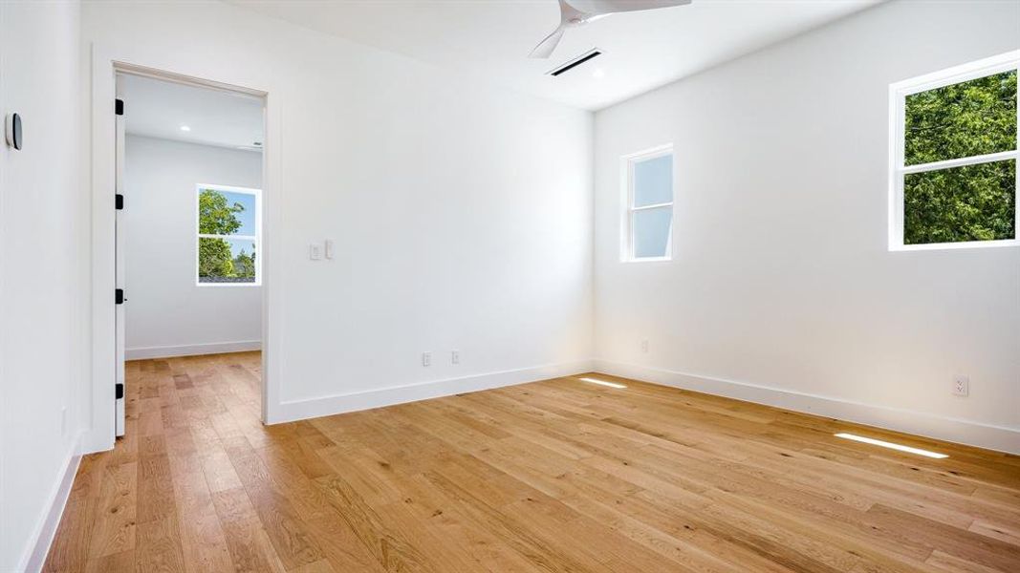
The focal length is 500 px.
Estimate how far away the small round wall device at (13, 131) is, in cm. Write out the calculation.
Endpoints: (14, 112), (13, 149)
Real span ≈ 10.6 cm
Span in pixels = √((14 − 13)² + (149 − 112)²) = 37 px
Depth = focal length × real span ÷ span in pixels = 500 × 10.6 ÷ 37 = 143.2 cm
